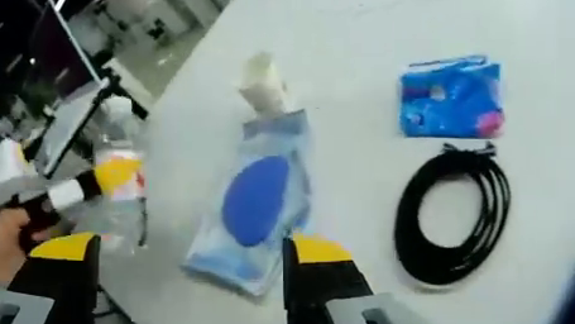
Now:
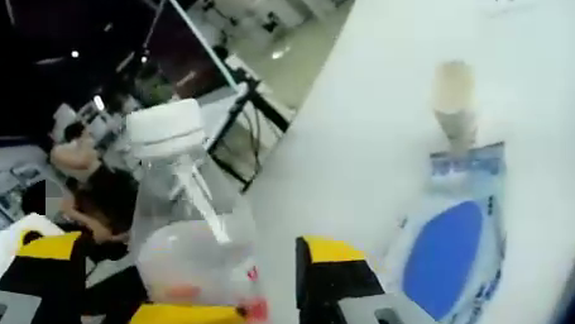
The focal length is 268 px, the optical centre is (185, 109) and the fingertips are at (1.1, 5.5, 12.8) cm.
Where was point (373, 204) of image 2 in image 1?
[202, 166]
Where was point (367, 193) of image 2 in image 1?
[198, 158]
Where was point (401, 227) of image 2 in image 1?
[222, 180]
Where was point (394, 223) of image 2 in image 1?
[219, 177]
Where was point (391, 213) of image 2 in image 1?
[217, 170]
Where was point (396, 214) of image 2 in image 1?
[220, 171]
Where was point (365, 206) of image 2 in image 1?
[197, 168]
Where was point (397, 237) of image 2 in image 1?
[219, 187]
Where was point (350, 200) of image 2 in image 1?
[186, 165]
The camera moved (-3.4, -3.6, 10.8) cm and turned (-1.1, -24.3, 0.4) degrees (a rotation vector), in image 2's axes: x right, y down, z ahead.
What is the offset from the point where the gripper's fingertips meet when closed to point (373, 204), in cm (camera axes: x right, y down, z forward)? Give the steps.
In image 1: (202, 166)
Lens distortion: too large to triangulate
Depth ≈ 24.7 cm
Right of the camera ≈ 22.5 cm
Down from the camera ≈ 11.3 cm
Offset = (right, down, depth) − fingertips = (22.5, 11.3, 24.7) − (1.1, 5.5, 12.8) = (21.4, 5.8, 11.9) cm
Between the fingers? no
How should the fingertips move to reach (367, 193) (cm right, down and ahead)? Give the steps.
In image 1: (198, 158)
Lens distortion: too large to triangulate
Depth ≈ 26.8 cm
Right of the camera ≈ 22.9 cm
Down from the camera ≈ 10.4 cm
Offset = (right, down, depth) − fingertips = (22.9, 10.4, 26.8) − (1.1, 5.5, 12.8) = (21.8, 4.9, 14.0) cm
Between the fingers? no
